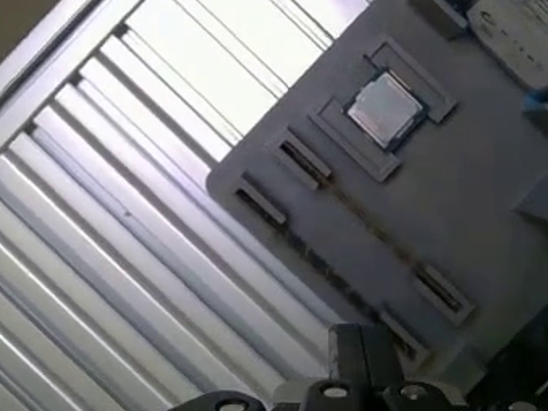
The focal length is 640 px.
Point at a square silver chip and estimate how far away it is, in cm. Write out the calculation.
Position in the image: (383, 109)
Edge pixels: (363, 87), (407, 132)
Size in pixels = sqrt((407 - 363)^2 + (132 - 87)^2) = 63 px
Actual size ≈ 3.5 cm
Distance from the camera = focal length * actual size / size in pixels = 640 * 3.5 / 63 = 35.6 cm
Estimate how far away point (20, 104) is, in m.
0.376
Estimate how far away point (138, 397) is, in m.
0.380
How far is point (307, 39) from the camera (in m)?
0.377
